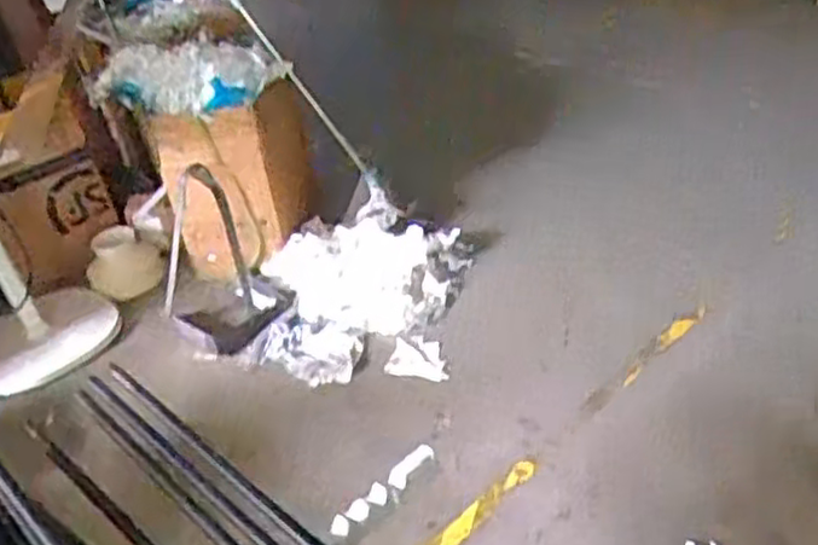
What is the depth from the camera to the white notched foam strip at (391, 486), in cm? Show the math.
Edges: (330, 534), (433, 450)
True size across the view ≈ 15.1 cm
Apparent size = √((433 − 330)² + (534 − 450)²) = 133 px
Focal length ≈ 840 px
Distance from the camera = focal length × true size / apparent size = 840 × 15.1 / 133 = 95.4 cm
